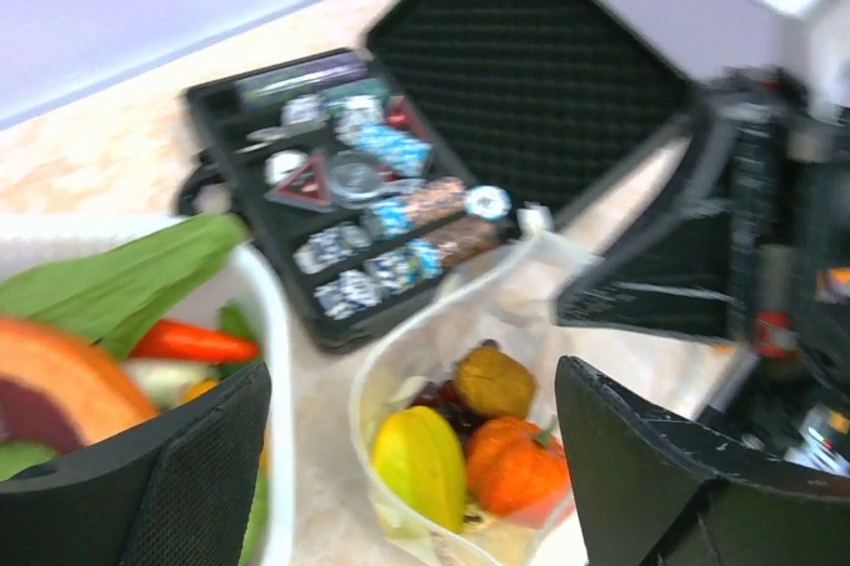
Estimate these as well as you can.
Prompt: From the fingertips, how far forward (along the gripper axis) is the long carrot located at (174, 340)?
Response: The long carrot located at (174, 340) is 0.147 m ahead.

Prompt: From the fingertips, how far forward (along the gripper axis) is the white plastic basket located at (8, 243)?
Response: The white plastic basket located at (8, 243) is 0.171 m ahead.

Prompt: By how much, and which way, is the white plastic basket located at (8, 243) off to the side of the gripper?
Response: Looks like 0.267 m left.

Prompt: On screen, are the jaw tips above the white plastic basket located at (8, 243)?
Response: No.

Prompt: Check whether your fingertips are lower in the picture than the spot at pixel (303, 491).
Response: No.

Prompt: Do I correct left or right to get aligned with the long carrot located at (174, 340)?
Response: Left, judging by the image.

